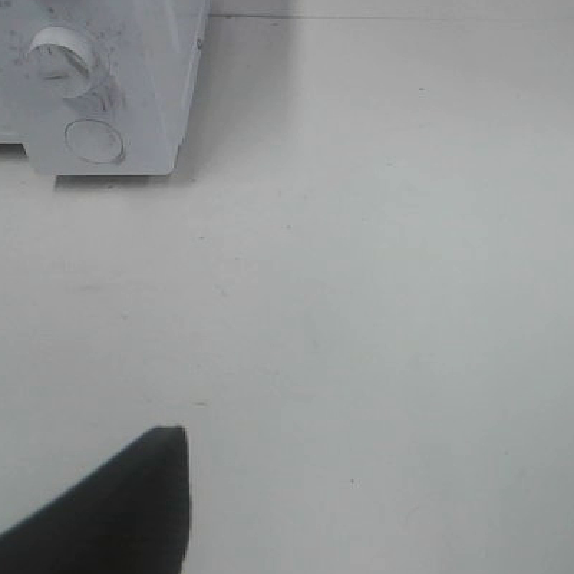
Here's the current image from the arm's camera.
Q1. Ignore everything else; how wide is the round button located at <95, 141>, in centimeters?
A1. 3.5

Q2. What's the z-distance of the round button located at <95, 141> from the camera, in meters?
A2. 0.475

